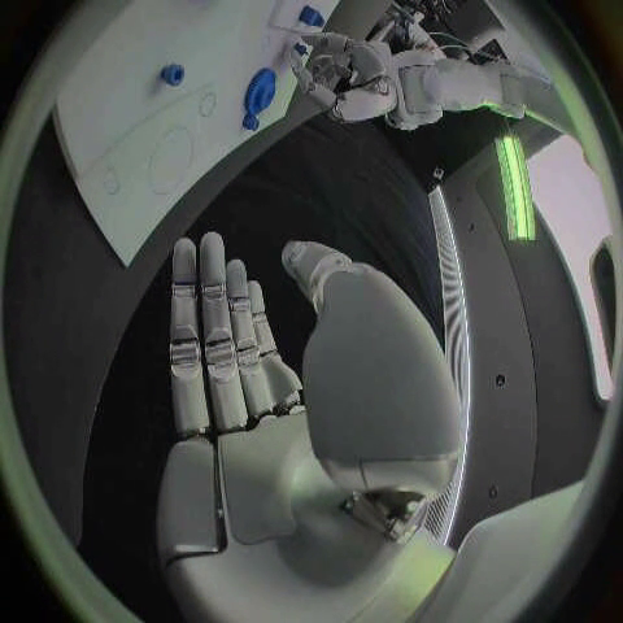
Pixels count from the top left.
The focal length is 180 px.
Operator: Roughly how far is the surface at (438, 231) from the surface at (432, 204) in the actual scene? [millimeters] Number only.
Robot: 610
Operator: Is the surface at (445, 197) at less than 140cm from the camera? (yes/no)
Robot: no
